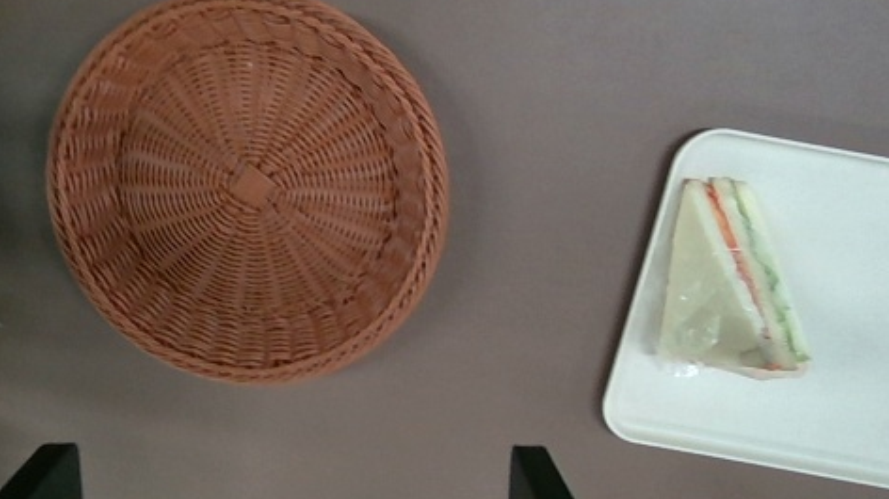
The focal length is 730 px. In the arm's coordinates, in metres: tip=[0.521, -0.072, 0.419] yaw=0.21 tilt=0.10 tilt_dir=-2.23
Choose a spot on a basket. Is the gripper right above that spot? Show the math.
Basket: pixel (247, 183)
Going straight down, the gripper lands at: (377, 169)
Error right in the picture ~ -0.101 m
Error up in the picture ~ -0.012 m
Picture right, in the arm's axes = (cos(yaw), sin(yaw)) = (cos(0.21), sin(0.21)) = (0.978, 0.208)
Picture up, in the arm's axes = (-sin(yaw), cos(yaw)) = (-0.208, 0.978)
Move = error right * picture right + error up * picture up = -0.101 * (0.978, 0.208) + (-0.012) * (-0.208, 0.978) = (-0.096, -0.033) m
Target = tip + move = (0.521, -0.072) + (-0.096, -0.033) = (0.425, -0.105) m
Length of the move = sqrt((-0.096)**2 + (-0.033)**2) = 0.102 m
Lined up (within 0.02 m)? 0.102 >= 0.02, so no
